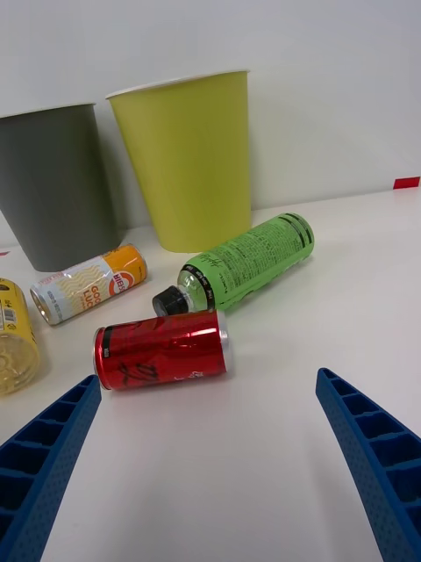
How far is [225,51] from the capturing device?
0.54 meters

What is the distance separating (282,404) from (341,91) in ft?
1.75

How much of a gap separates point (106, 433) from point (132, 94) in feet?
1.23

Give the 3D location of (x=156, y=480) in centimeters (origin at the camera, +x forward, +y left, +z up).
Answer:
(21.3, 3.3, -12.4)

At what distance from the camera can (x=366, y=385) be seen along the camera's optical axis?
0.823ft

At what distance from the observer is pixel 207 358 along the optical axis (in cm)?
25.8

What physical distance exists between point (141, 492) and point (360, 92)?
633 mm

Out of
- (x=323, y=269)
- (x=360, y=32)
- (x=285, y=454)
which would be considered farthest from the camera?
(x=360, y=32)

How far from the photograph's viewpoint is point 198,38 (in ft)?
1.74

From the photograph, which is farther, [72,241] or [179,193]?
[72,241]

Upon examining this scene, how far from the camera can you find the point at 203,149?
448mm

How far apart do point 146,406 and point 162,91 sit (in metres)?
0.35

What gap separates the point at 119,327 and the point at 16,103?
535 mm

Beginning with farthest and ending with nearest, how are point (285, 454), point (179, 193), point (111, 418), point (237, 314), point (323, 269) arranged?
point (179, 193)
point (323, 269)
point (237, 314)
point (111, 418)
point (285, 454)

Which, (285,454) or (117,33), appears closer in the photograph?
(285,454)

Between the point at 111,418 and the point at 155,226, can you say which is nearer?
the point at 111,418

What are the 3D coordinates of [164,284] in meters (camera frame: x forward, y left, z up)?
(0.450, 0.059, -0.003)

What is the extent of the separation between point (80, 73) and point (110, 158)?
0.454 ft

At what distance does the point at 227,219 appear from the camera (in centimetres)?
51.2

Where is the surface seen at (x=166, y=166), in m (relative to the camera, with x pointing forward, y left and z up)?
(0.460, 0.058, 0.154)

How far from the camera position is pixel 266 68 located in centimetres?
54.6

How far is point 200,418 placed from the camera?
25.0 centimetres

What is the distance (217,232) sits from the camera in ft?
1.69
